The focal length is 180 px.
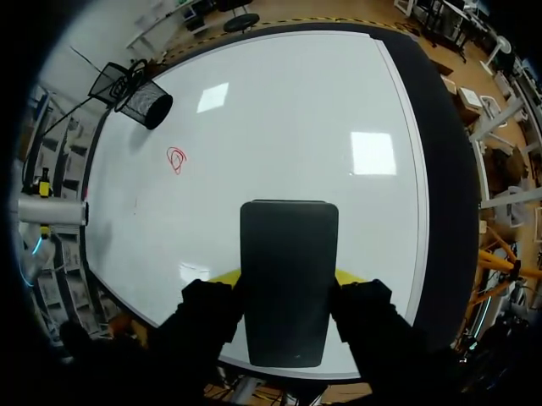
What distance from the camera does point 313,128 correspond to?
0.198 m

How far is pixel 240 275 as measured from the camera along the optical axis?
0.093 m

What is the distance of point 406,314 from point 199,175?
328mm

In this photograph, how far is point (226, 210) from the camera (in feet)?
0.681

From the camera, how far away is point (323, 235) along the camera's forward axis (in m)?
0.086

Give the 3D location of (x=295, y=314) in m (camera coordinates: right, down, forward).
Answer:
(0.007, 0.061, 0.084)

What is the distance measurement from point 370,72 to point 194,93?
0.298 metres

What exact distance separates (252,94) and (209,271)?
25.2 cm

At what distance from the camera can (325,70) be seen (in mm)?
205

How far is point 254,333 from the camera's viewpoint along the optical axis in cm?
8.4

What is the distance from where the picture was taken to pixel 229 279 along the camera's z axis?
0.090 m

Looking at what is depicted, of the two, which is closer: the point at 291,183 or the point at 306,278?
the point at 306,278

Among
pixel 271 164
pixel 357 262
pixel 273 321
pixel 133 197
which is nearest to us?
pixel 273 321

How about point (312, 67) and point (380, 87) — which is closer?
point (380, 87)

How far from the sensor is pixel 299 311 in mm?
84

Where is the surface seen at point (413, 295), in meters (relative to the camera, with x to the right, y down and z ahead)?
(0.159, 0.113, 0.152)

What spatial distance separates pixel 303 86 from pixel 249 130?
99mm

